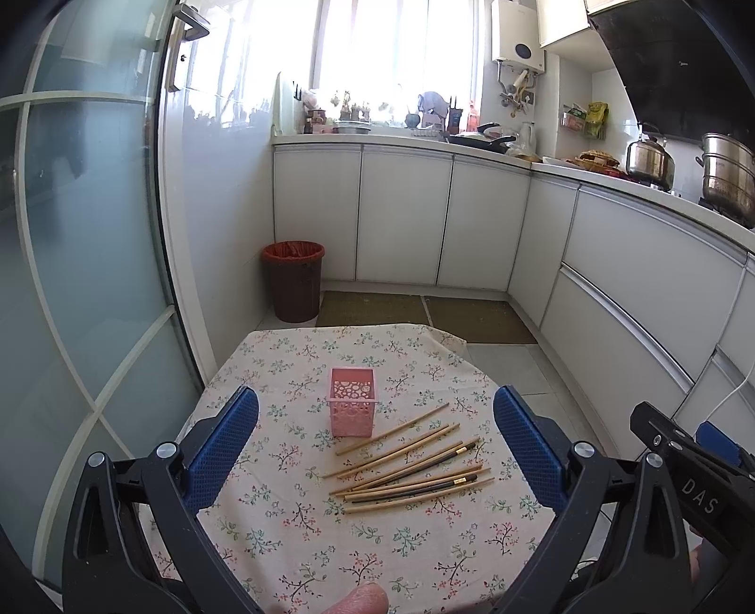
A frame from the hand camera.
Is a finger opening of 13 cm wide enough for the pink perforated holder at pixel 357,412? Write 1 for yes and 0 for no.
1
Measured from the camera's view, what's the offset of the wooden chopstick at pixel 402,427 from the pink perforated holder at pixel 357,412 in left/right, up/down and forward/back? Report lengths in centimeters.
7.3 cm to the right, 4.9 cm down and 5.4 cm forward
